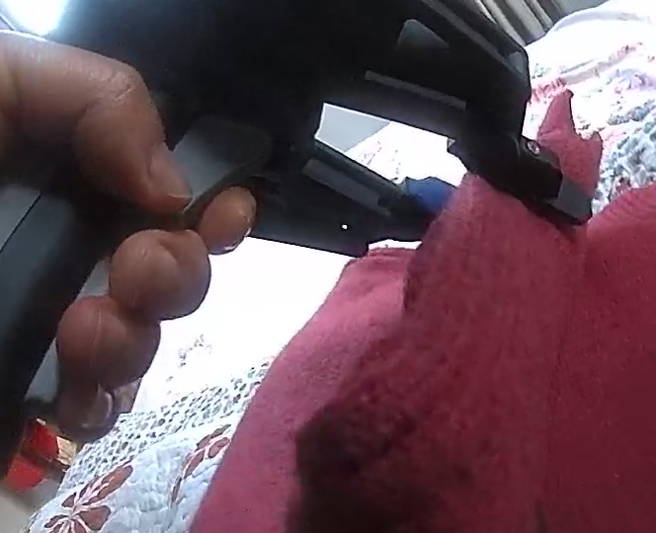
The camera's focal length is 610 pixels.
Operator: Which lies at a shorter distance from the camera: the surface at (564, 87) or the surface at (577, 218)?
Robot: surface at (577, 218)
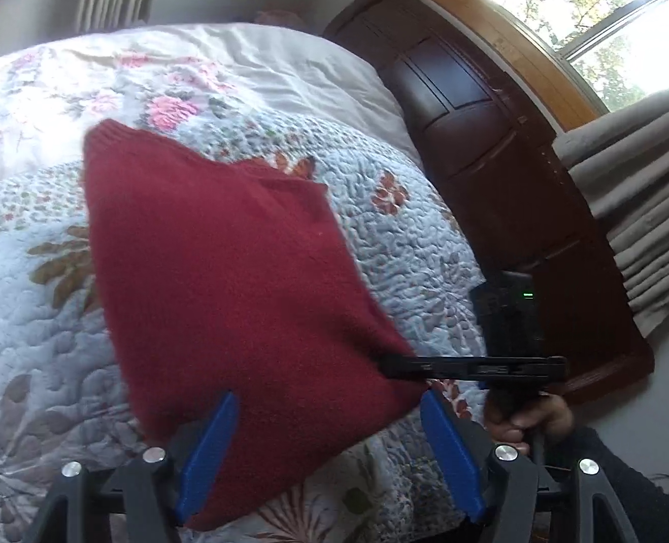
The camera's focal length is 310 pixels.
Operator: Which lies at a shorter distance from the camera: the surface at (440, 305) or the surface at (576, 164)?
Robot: surface at (440, 305)
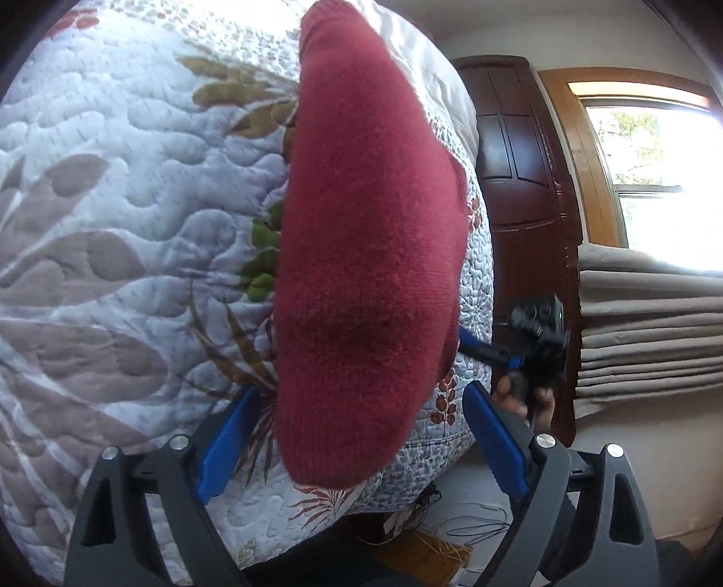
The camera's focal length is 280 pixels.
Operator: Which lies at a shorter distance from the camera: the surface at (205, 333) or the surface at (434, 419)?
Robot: surface at (205, 333)
